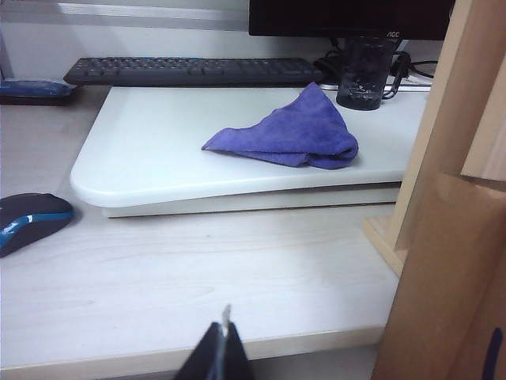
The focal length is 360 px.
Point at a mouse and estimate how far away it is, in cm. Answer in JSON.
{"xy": [30, 215], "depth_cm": 33.8}
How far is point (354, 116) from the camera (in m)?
0.546
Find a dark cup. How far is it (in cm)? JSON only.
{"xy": [368, 55], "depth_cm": 53.9}
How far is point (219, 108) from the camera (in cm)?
53.8
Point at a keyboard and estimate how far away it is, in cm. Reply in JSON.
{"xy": [113, 70], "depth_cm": 63.4}
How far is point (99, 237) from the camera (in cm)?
36.2
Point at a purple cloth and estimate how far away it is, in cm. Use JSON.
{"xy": [303, 132], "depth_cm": 39.9}
